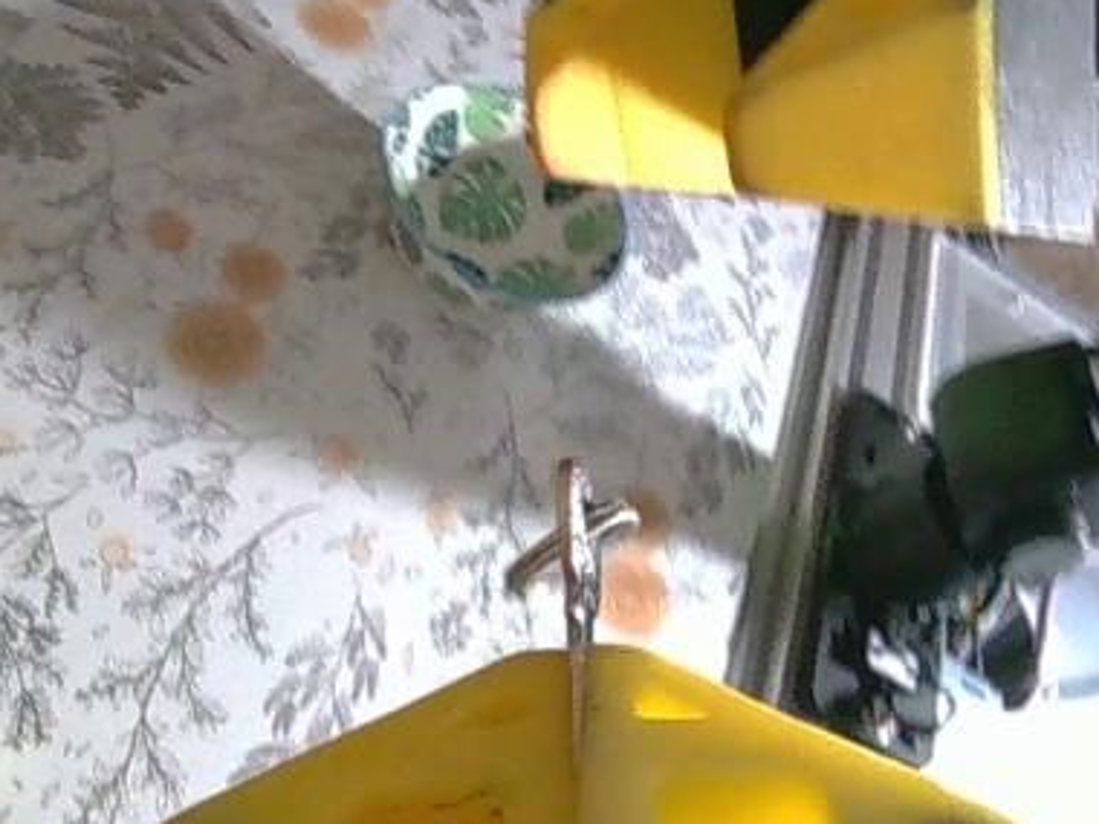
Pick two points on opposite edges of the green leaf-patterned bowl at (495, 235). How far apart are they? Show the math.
Actual size ≈ 11.7 cm
Edge pixels: (397, 110), (579, 297)
Size in pixels = √((579 − 397)² + (297 − 110)²) = 261 px
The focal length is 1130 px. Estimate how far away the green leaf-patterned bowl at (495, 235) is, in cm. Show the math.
Distance from the camera = focal length × actual size ÷ size in pixels = 1130 × 11.7 ÷ 261 = 50.7 cm
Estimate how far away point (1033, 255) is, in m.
0.780
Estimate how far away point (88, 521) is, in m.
0.388
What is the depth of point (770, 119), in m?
0.155
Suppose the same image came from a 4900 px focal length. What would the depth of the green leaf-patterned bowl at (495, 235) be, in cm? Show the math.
Distance from the camera = focal length × actual size ÷ size in pixels = 4900 × 11.7 ÷ 261 = 219.7 cm
